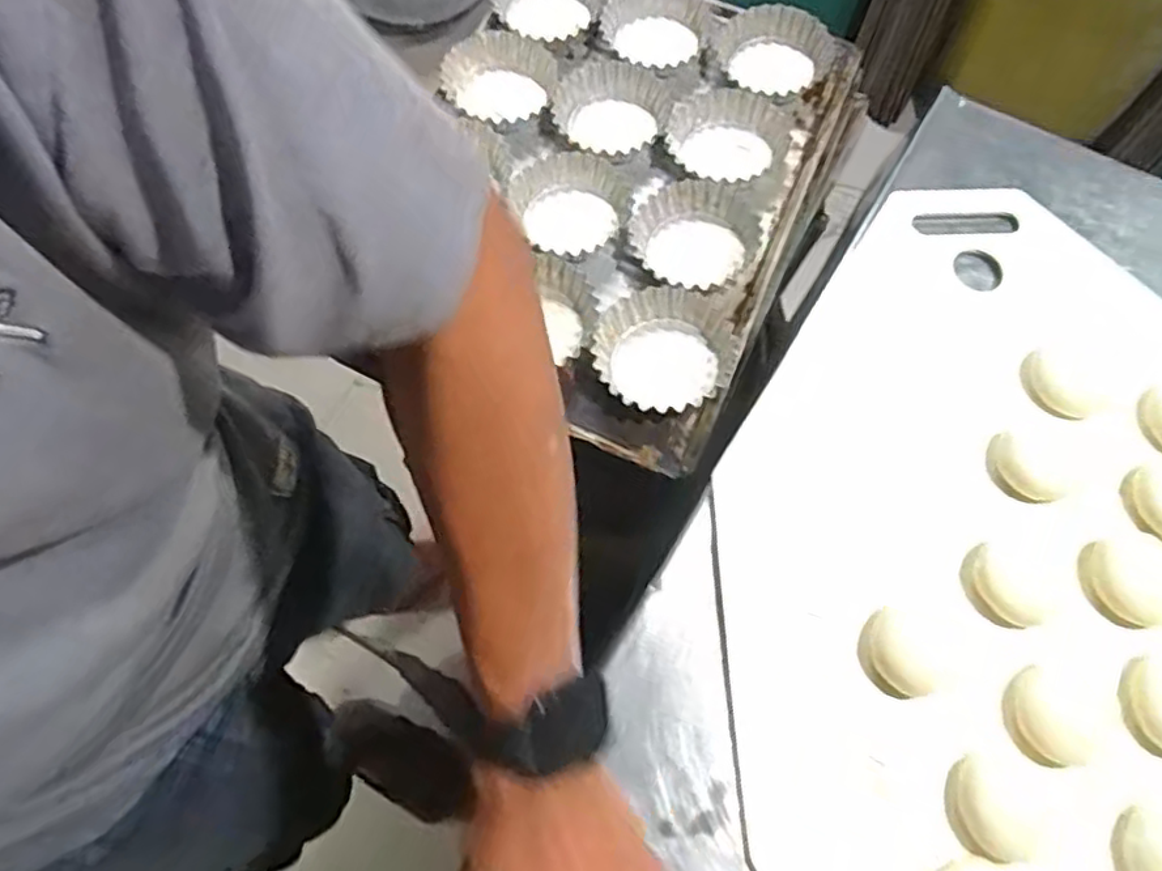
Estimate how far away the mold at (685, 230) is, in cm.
59.4
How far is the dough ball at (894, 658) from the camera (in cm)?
40.1
